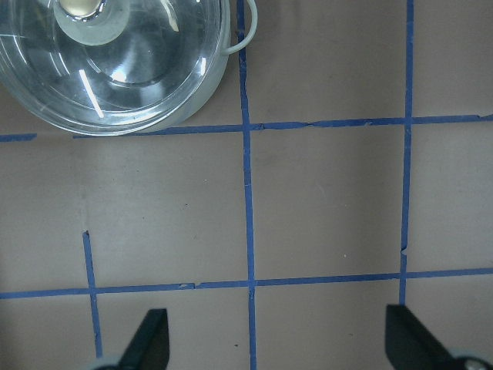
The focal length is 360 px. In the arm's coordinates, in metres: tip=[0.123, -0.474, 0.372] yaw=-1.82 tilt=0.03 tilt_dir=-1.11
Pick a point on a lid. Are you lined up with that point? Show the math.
Lid: at (115, 61)
Where the gripper would land: (251, 201)
Offset right in the image ≈ -0.164 m
Offset up in the image ≈ 0.185 m
Image right, in the arm's axes = (cos(yaw), sin(yaw)) = (cos(-1.82), sin(-1.82)) = (-0.247, -0.969)
Image up, in the arm's axes = (-sin(yaw), cos(yaw)) = (0.969, -0.247)
Move = offset right × image right + offset up × image up = -0.164 × (-0.247, -0.969) + 0.185 × (0.969, -0.247) = (0.220, 0.113) m
New position = tip + move = (0.123, -0.474) + (0.220, 0.113) = (0.343, -0.361) m
Distance to move = √(0.220² + 0.113²) = 0.247 m
Lined up (within 0.02 m)? 0.247 ≥ 0.02, so no
